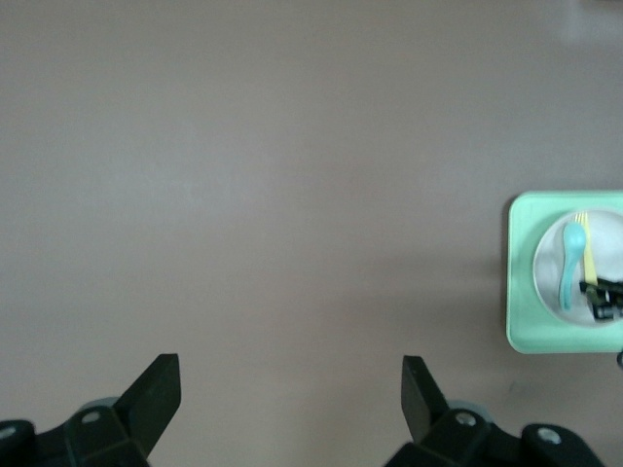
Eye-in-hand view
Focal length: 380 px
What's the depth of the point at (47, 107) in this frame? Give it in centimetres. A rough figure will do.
about 60 centimetres
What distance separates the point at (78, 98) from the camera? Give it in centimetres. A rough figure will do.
about 60 centimetres
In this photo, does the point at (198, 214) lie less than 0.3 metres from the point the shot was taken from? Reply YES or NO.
NO
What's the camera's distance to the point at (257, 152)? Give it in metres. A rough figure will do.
about 0.61 metres
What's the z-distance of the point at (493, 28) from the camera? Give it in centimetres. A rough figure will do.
about 61 centimetres
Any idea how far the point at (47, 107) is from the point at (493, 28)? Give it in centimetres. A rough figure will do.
about 73 centimetres
